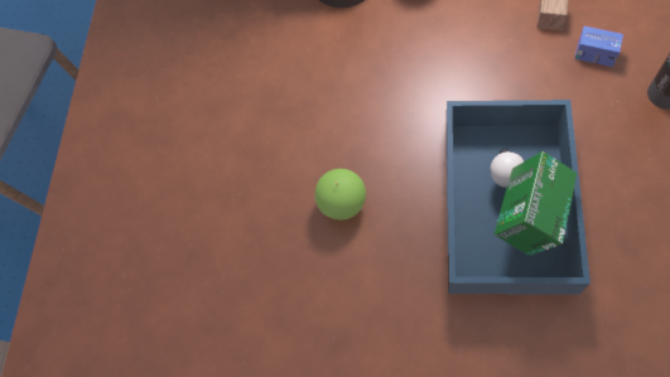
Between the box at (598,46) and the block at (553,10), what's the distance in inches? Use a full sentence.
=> The block at (553,10) lies at a distance from the box at (598,46) of about 4.1 inches.
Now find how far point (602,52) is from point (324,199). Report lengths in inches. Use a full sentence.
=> The Euclidean distance from point (324,199) to point (602,52) measures 21.5 inches.
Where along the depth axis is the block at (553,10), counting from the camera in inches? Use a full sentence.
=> From the lens, the block at (553,10) is about 41.0 inches away.
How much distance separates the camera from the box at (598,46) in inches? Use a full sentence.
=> Measured from the camera, the box at (598,46) is 39.5 inches away.
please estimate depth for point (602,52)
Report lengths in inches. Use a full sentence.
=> In camera coordinates, point (602,52) has a depth of 39.7 inches.
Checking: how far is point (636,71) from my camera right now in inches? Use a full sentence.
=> Point (636,71) appears at a camera distance of 40.4 inches.
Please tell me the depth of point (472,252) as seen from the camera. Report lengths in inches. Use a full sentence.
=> By my estimate, point (472,252) is 37.4 inches from the camera.
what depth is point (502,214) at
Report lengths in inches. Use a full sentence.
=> The estimated depth of point (502,214) from the camera is 34.1 inches.
